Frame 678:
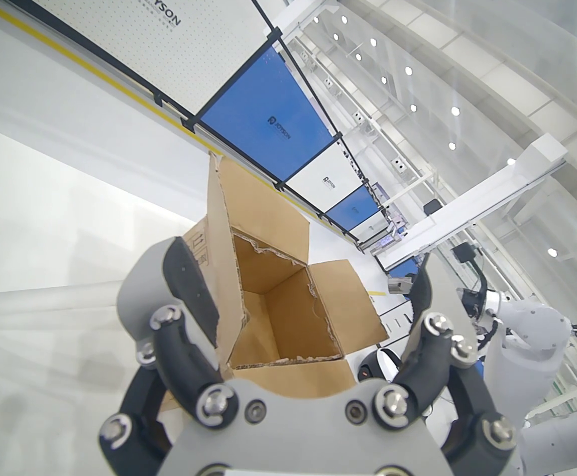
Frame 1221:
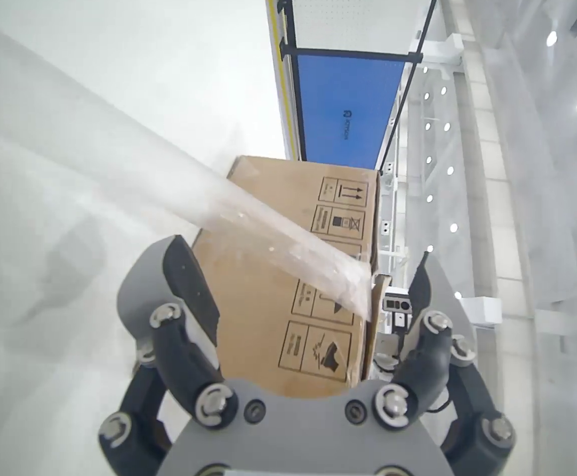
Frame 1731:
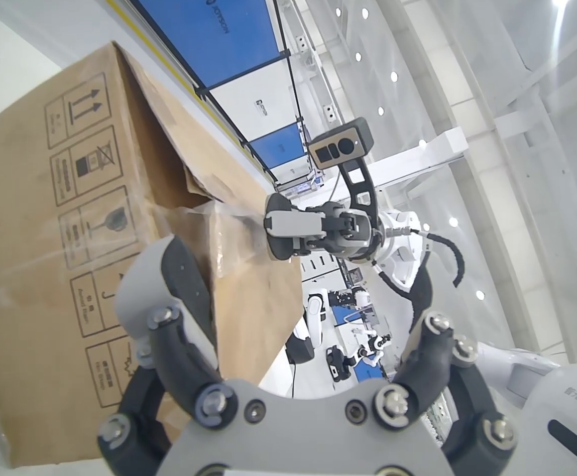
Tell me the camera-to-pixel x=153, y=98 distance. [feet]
0.5 feet.
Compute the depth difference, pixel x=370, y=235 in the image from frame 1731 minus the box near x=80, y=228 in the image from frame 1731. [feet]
It's 0.4 feet farther away.
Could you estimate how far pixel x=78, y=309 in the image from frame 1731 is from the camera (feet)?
Its depth is about 0.4 feet.
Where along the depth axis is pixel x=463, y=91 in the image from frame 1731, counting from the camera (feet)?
It's roughly 14.5 feet from the lens.
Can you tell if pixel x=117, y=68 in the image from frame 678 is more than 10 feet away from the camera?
No.
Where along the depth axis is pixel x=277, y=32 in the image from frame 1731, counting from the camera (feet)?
Roughly 7.3 feet from the viewpoint.
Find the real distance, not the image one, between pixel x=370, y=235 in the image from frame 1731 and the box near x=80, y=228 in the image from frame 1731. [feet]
0.8 feet
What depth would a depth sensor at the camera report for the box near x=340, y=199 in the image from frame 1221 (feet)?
I'd estimate 0.8 feet.
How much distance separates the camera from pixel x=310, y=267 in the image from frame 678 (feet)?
1.9 feet from the camera.
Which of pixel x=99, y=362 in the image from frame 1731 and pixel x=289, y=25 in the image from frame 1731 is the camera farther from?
Pixel x=289, y=25 in the image from frame 1731, it's more distant.
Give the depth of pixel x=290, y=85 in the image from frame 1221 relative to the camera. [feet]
7.5 feet.
